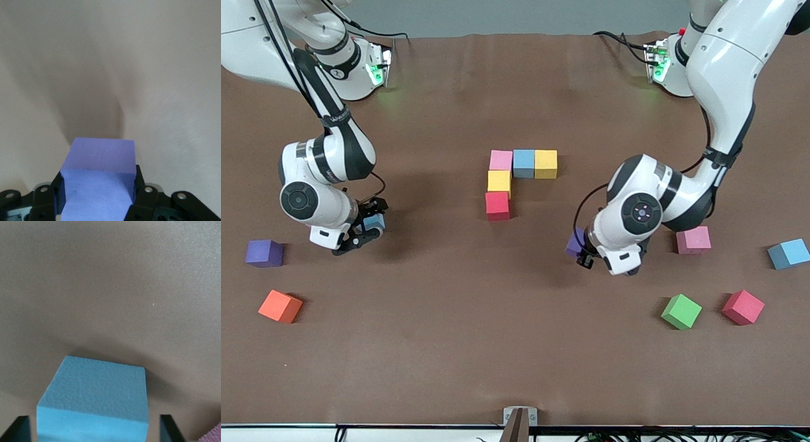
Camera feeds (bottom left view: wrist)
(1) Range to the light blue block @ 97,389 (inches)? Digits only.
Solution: 5
